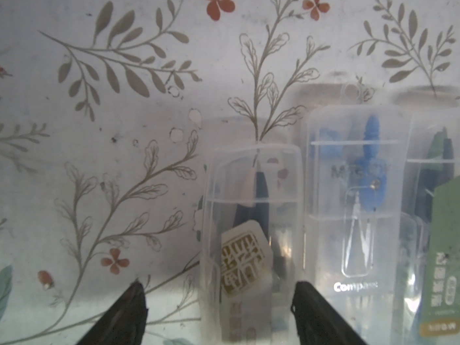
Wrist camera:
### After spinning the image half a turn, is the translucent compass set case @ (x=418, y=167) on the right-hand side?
No.

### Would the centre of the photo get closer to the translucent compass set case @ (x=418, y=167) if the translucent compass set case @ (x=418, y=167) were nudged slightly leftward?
Yes.

